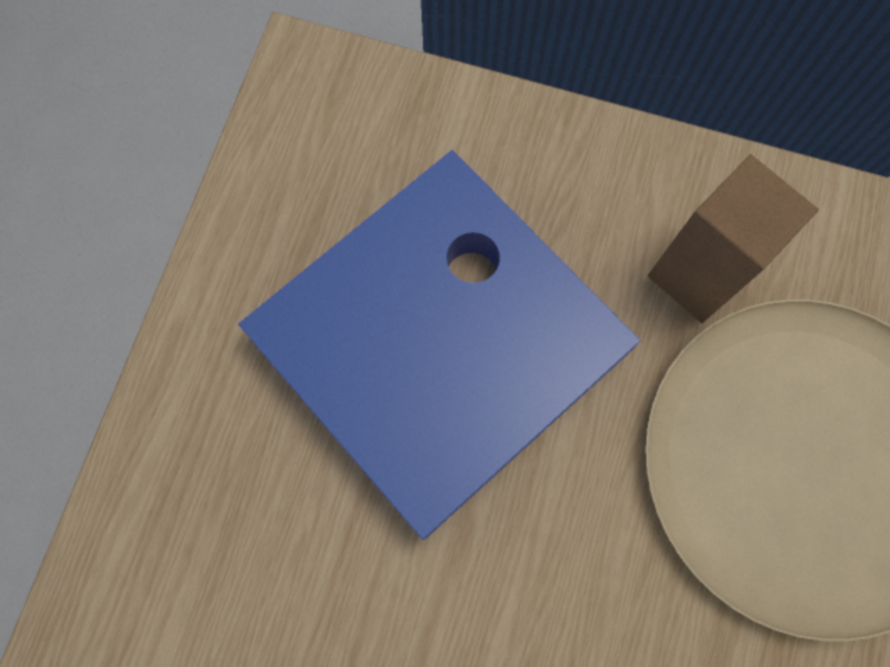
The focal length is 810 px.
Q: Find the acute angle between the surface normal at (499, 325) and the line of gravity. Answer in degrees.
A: 0 deg
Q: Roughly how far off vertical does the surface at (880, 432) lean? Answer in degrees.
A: 90 deg
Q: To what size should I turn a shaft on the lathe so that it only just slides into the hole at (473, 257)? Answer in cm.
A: 3 centimeters
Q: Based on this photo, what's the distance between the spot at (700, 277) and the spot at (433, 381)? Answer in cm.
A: 16 centimeters
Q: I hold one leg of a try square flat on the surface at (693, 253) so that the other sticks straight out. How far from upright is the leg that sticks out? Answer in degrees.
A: 90 deg
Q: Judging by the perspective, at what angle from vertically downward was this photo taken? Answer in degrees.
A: 15 deg
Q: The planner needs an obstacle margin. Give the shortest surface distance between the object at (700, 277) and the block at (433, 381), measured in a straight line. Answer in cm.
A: 4 centimeters
